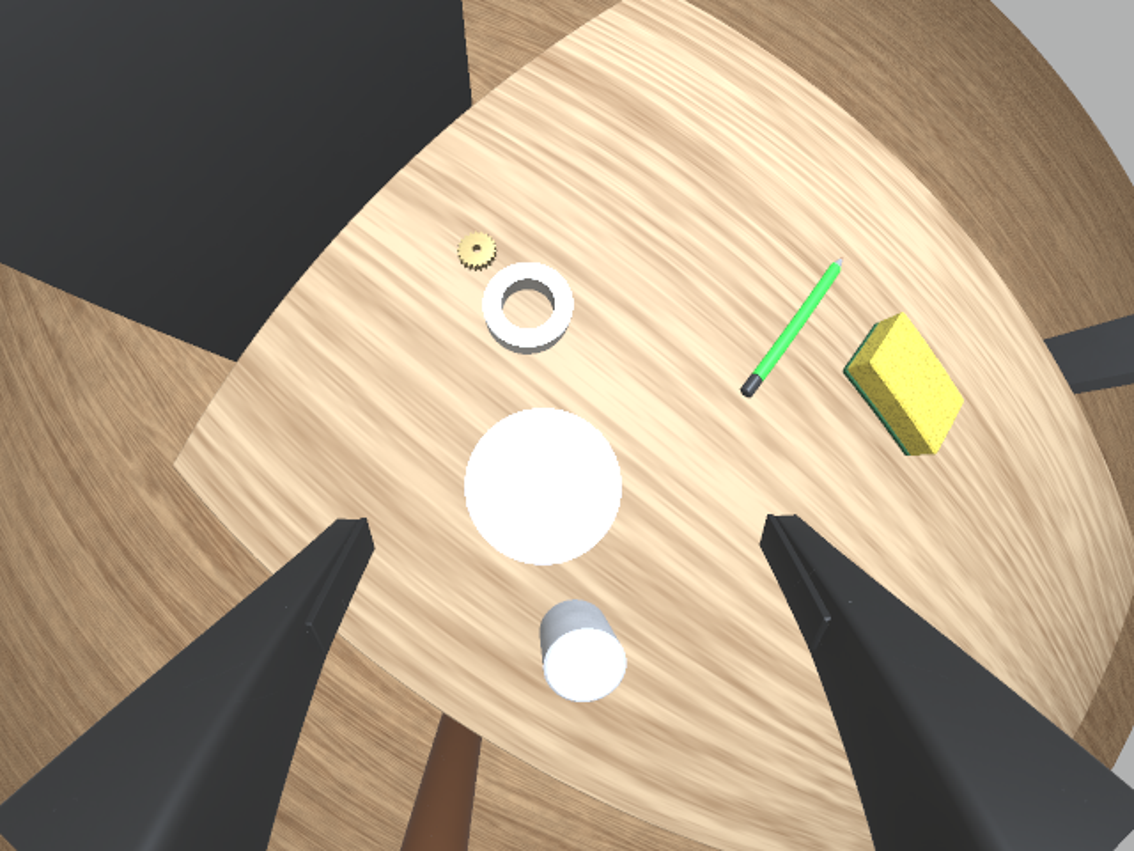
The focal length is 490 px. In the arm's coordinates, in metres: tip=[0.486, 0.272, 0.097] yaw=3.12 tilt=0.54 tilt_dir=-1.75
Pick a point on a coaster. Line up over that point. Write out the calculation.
Coaster: at (543, 486)
Going straight down, the gripper lands at: (537, 490)
Offset right in the image ≈ 0.003 m
Offset up in the image ≈ 0.002 m
Image right, in the arm's axes = (cos(yaw), sin(yaw)) = (cos(3.12), sin(3.12)) = (-1.000, 0.022)
Image up, in the arm's axes = (-sin(yaw), cos(yaw)) = (-0.022, -1.000)
Move = offset right × image right + offset up × image up = 0.003 × (-1.000, 0.022) + 0.002 × (-0.022, -1.000) = (-0.003, -0.002) m
New position = tip + move = (0.486, 0.272) + (-0.003, -0.002) = (0.483, 0.270) m
Length of the move = √((-0.003)² + (-0.002)²) = 0.004 m
Lined up to begin with (within 0.02 m)? 0.004 < 0.02, so yes
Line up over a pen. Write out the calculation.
Pen: at (791, 330)
Going straight down, the gripper lands at: (537, 490)
Offset right in the image ≈ 0.173 m
Offset up in the image ≈ 0.102 m
Image right, in the arm's axes = (cos(yaw), sin(yaw)) = (cos(3.12), sin(3.12)) = (-1.000, 0.022)
Image up, in the arm's axes = (-sin(yaw), cos(yaw)) = (-0.022, -1.000)
Move = offset right × image right + offset up × image up = 0.173 × (-1.000, 0.022) + 0.102 × (-0.022, -1.000) = (-0.175, -0.098) m
New position = tip + move = (0.486, 0.272) + (-0.175, -0.098) = (0.311, 0.174) m
Length of the move = √((-0.175)² + (-0.098)²) = 0.201 m
Lined up to begin with (within 0.02 m)? 0.201 ≥ 0.02, so no
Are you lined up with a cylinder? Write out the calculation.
Cylinder: at (580, 651)
Going straight down, the gripper lands at: (537, 490)
Offset right in the image ≈ 0.018 m
Offset up in the image ≈ -0.081 m
Image right, in the arm's axes = (cos(yaw), sin(yaw)) = (cos(3.12), sin(3.12)) = (-1.000, 0.022)
Image up, in the arm's axes = (-sin(yaw), cos(yaw)) = (-0.022, -1.000)
Move = offset right × image right + offset up × image up = 0.018 × (-1.000, 0.022) + (-0.081) × (-0.022, -1.000) = (-0.016, 0.081) m
New position = tip + move = (0.486, 0.272) + (-0.016, 0.081) = (0.470, 0.353) m
Length of the move = √((-0.016)² + 0.081²) = 0.083 m
Lined up (within 0.02 m)? 0.083 ≥ 0.02, so no
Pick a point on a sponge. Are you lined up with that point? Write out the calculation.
Sponge: at (904, 385)
Going straight down, the gripper lands at: (537, 490)
Offset right in the image ≈ 0.253 m
Offset up in the image ≈ 0.062 m
Image right, in the arm's axes = (cos(yaw), sin(yaw)) = (cos(3.12), sin(3.12)) = (-1.000, 0.022)
Image up, in the arm's axes = (-sin(yaw), cos(yaw)) = (-0.022, -1.000)
Move = offset right × image right + offset up × image up = 0.253 × (-1.000, 0.022) + 0.062 × (-0.022, -1.000) = (-0.254, -0.056) m
New position = tip + move = (0.486, 0.272) + (-0.254, -0.056) = (0.232, 0.216) m
Length of the move = √((-0.254)² + (-0.056)²) = 0.260 m
Lined up (within 0.02 m)? 0.260 ≥ 0.02, so no
